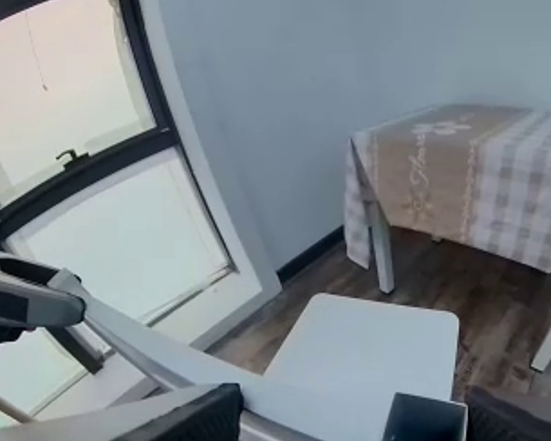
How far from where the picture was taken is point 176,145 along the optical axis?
1.296 metres

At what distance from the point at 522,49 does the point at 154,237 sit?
182.6cm

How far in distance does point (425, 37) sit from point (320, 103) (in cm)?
60.3

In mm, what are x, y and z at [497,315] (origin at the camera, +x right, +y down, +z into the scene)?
(886, 378, 823)

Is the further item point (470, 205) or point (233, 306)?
point (233, 306)

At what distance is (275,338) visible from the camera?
116.2cm

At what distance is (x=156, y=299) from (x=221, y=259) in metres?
0.412

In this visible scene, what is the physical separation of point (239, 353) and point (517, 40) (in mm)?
1769

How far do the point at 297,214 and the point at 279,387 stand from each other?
1.343 meters

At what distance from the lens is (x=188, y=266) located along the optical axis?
1.507m

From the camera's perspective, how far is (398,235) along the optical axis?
1516 millimetres

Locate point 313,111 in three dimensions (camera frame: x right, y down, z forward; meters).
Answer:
(0.169, -0.543, 1.323)

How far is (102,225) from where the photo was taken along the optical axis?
4.002ft

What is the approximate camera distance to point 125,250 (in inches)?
51.28

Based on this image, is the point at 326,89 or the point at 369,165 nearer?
the point at 369,165

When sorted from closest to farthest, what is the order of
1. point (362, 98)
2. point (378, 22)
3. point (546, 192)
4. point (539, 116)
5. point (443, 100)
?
point (546, 192)
point (539, 116)
point (443, 100)
point (378, 22)
point (362, 98)

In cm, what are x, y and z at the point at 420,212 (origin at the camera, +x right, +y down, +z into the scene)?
(42.5, -3.3, 73.9)

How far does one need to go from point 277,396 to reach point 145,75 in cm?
138.3

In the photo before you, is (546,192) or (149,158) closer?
(546,192)

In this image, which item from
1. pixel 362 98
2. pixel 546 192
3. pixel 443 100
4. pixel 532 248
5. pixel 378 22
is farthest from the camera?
pixel 362 98

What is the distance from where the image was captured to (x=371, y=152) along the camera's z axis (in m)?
0.818

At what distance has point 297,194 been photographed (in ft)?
4.562

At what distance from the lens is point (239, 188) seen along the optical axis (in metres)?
1.188
